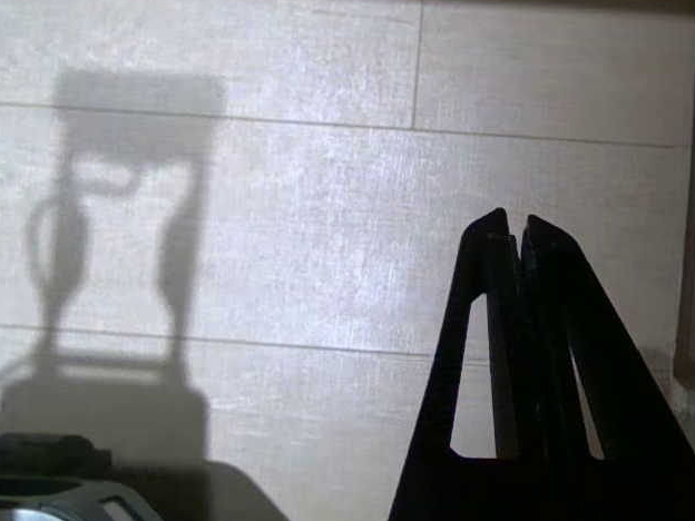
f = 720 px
direct distance the surface at (127, 261)–the surface at (119, 108) (centimetres) = 14
the surface at (665, 178) observed depth (centimetres) = 60
the surface at (329, 79) z-depth (centimetres) = 65
the surface at (260, 424) to the surface at (188, 6) dist (centimetres) = 38
the surface at (5, 346) distance from lens (centimetres) = 67
